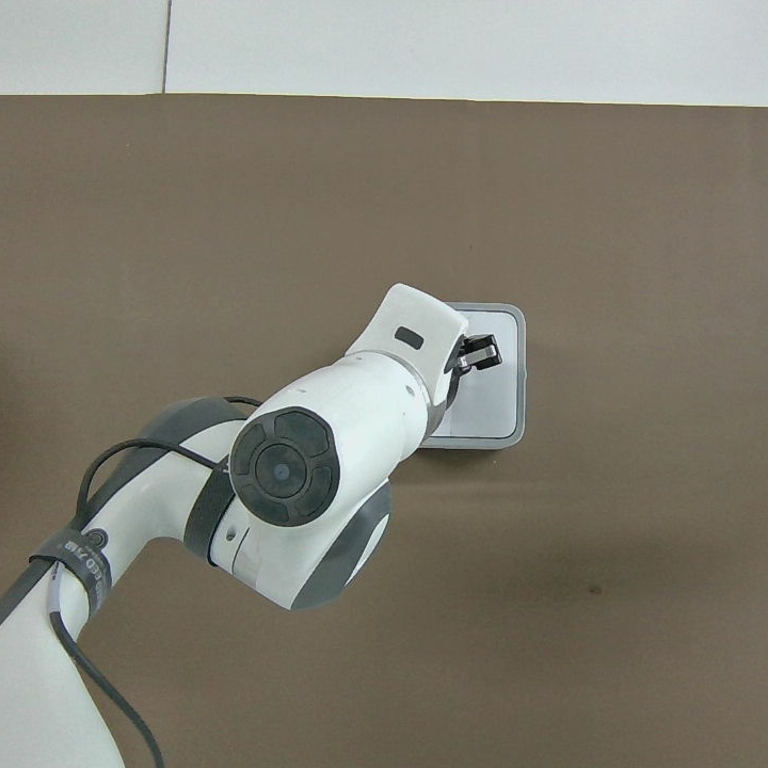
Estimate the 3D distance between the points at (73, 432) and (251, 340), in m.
0.230
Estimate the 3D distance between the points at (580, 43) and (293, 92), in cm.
37.5
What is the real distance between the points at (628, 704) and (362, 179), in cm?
70.4
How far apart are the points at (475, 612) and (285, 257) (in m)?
0.483
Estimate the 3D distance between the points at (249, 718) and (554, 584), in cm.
37.7
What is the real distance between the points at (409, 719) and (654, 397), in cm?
47.0
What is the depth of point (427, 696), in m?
0.828
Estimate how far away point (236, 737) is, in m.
0.822
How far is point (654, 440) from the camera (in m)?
0.874
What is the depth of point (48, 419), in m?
0.861
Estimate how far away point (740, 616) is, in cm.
85.0
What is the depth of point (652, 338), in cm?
89.2
